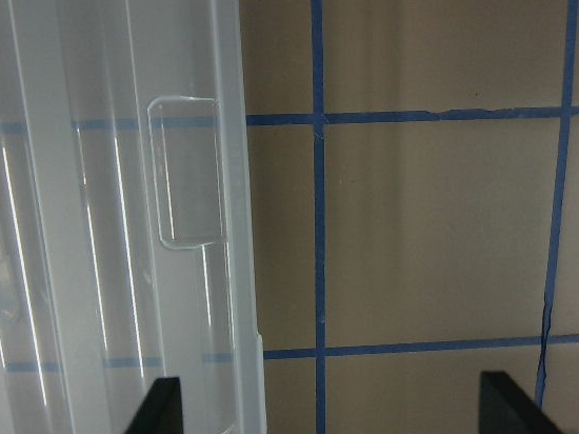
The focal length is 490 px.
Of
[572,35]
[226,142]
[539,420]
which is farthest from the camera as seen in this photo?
[572,35]

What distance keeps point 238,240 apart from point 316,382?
0.286 metres

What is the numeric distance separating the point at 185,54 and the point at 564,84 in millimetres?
356

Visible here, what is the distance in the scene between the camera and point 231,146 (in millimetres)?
272

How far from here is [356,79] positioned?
0.446 metres

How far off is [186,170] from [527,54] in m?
0.337

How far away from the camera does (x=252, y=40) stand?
0.434 meters

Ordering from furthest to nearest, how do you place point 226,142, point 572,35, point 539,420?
point 572,35 > point 226,142 > point 539,420

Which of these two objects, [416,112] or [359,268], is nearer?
[416,112]

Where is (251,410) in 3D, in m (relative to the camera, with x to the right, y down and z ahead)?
(-0.024, 0.122, 0.311)

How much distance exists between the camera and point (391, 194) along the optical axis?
1.552 feet

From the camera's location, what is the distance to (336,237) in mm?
481

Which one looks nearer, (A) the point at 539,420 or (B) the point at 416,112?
(A) the point at 539,420

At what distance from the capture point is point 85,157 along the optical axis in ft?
1.477

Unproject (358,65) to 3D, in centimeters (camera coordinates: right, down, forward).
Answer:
(6.3, -13.9, 44.3)

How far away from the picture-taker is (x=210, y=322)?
48.2 cm

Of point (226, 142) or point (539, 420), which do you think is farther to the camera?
point (226, 142)

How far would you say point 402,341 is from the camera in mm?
511

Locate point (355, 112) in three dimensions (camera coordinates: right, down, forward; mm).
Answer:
(62, -98, 453)

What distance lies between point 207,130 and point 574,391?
484 mm

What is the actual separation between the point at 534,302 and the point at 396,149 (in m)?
0.223

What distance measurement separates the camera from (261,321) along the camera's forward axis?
0.500 m

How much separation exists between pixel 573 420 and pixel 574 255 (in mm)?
197
